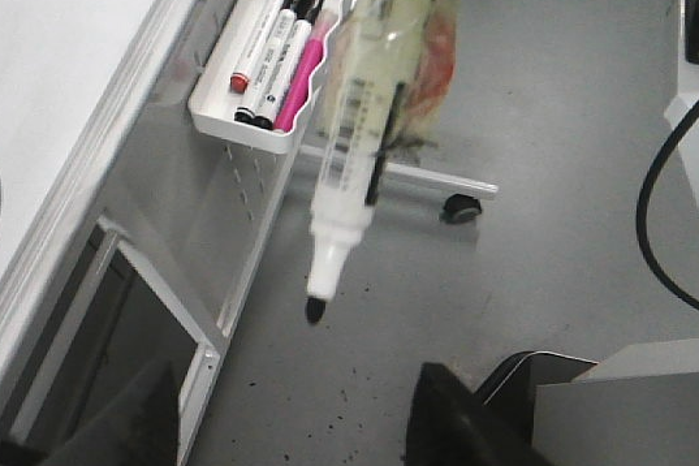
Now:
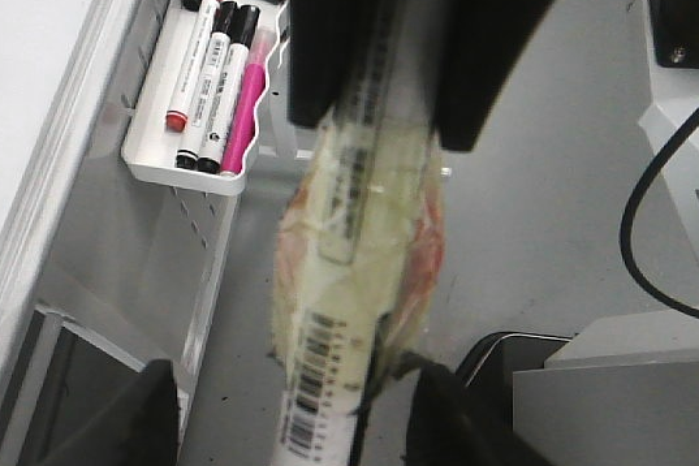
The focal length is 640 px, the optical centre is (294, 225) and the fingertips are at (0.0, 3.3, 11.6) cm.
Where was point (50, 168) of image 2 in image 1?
[131, 78]
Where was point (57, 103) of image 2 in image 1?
[144, 28]
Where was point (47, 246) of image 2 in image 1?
[121, 143]
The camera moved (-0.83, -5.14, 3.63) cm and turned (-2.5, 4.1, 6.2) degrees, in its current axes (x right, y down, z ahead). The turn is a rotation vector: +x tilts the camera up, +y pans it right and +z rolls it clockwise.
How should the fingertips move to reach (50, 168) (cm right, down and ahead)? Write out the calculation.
In image 1: (131, 78)
Lens distortion: small
With the camera's turn undone = (131, 78) rotated by (2.5, -4.1, -6.2) degrees = (62, 66)
Parallax in y = 66 - 168 = -102 px
Pixels from centre = 66 - 225 = -159 px
Depth = (focal length · move down - pixels from centre · move ahead) / parallax = (640 · (-5.14) - (-159) · 3.63) / (-102) = (-3289.6 - (-577.17)) / (-102) = -2712.43 / (-102) = 26.6 cm
Right of the camera = (x - centre x) · depth / focal length = (50 - 294) · 26.6 / 640 = -10.1 cm
Down from the camera = (y - centre y) · depth / focal length = (168 - 225) · 26.6 / 640 = -2.4 cm
From the fingertips = (right, down, depth) - fingertips = (-10.1, -2.4, 26.6) - (0.0, 3.3, 11.6) = (-10.1, -5.7, 15.0) cm
Would closing now pinch that exact spot? no
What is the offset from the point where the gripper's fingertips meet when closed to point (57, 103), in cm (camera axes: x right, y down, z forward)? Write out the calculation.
In image 1: (144, 28)
Lens distortion: small
With the camera's turn undone = (144, 28) rotated by (2.5, -4.1, -6.2) degrees = (69, 13)
Parallax in y = 13 - 103 = -90 px
Pixels from centre = 13 - 225 = -212 px
Depth = (focal length · move down - pixels from centre · move ahead) / parallax = (640 · (-5.14) - (-212) · 3.63) / (-90) = (-3289.6 - (-769.56)) / (-90) = -2520.04 / (-90) = 28.0 cm
Right of the camera = (x - centre x) · depth / focal length = (57 - 294) · 28.0 / 640 = -10.4 cm
Down from the camera = (y - centre y) · depth / focal length = (103 - 225) · 28.0 / 640 = -5.3 cm
From the fingertips = (right, down, depth) - fingertips = (-10.4, -5.3, 28.0) - (0.0, 3.3, 11.6) = (-10.4, -8.6, 16.4) cm
Would closing now pinch that exact spot? no
